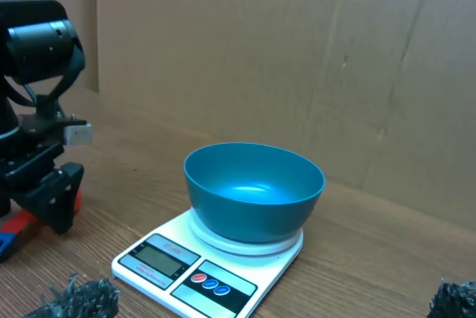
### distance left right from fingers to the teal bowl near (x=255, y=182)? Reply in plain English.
Estimate: 3.3 centimetres left.

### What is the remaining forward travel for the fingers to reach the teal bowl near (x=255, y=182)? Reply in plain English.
Estimated 35.4 centimetres.

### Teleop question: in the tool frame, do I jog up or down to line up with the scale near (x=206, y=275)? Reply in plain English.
It's down in the gripper's frame.

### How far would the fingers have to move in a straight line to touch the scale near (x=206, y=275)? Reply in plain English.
roughly 25.8 centimetres

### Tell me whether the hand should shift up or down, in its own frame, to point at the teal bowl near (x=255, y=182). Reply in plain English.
It's down in the gripper's frame.

